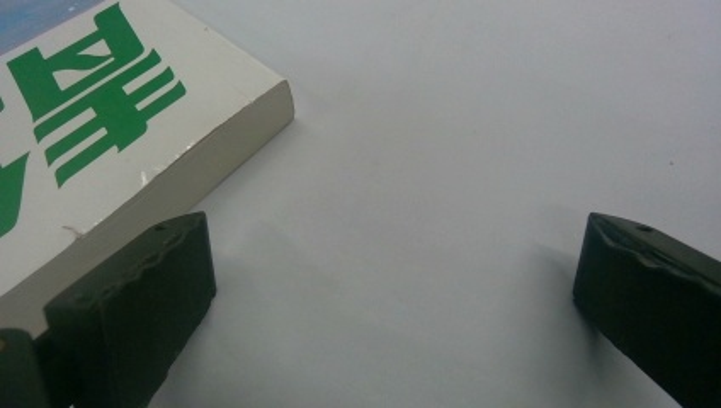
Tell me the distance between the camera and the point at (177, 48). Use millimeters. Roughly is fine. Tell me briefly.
The point at (177, 48) sits about 111 millimeters away.
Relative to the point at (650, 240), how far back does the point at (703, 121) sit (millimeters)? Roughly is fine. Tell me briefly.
52 millimeters.
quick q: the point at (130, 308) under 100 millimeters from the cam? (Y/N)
Y
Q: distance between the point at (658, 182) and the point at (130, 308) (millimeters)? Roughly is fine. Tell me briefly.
About 141 millimeters, straight-line.
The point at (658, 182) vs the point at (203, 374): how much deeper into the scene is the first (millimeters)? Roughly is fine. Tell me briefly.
The gap is 24 millimeters.
